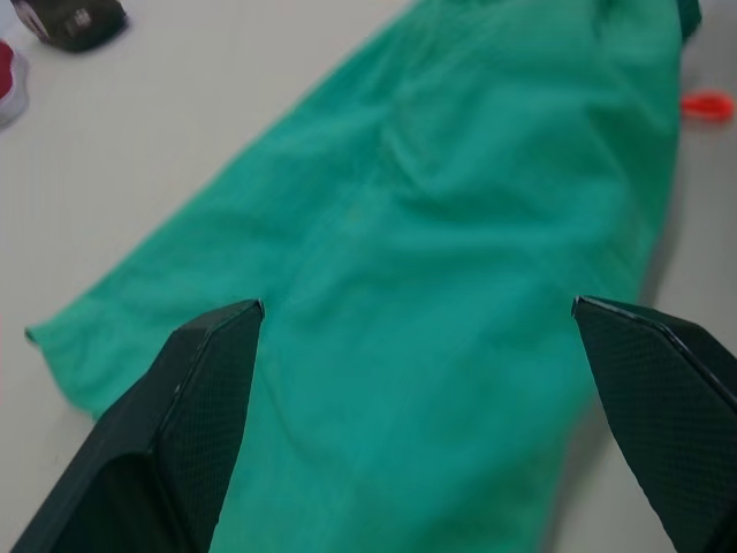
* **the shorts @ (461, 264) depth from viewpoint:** 19 cm
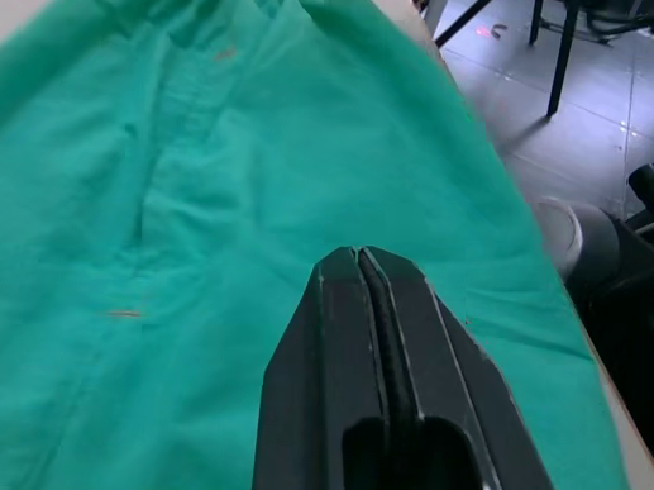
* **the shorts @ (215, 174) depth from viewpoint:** 20 cm
